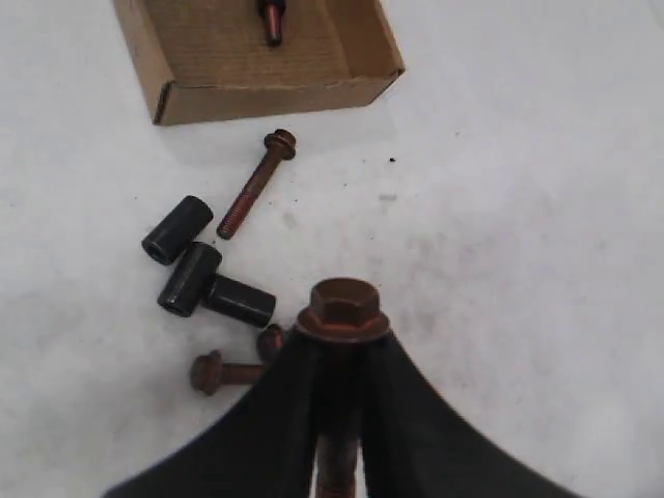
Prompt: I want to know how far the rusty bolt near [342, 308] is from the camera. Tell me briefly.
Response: Looks like 10.5 cm.

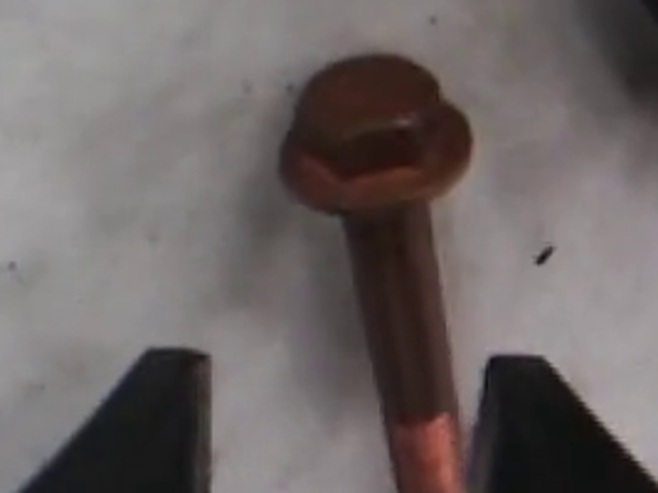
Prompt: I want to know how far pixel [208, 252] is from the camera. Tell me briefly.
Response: Looks like 14.1 cm.

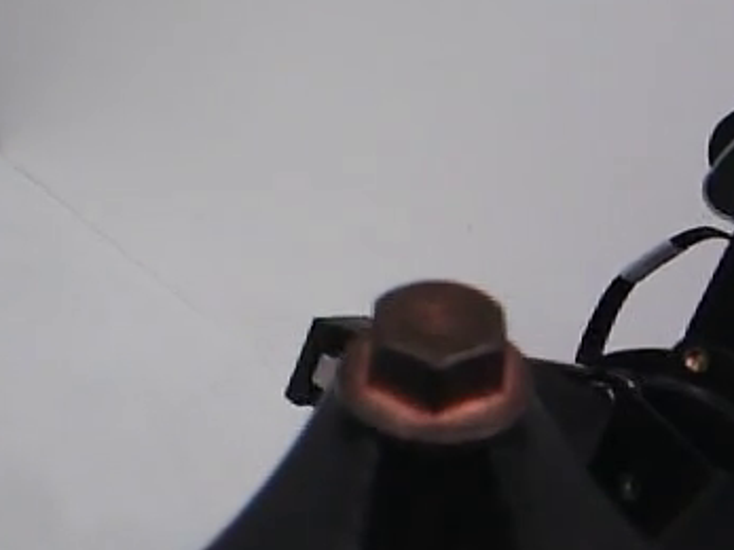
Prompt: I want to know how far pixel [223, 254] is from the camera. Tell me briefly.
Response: Looks like 81.9 cm.

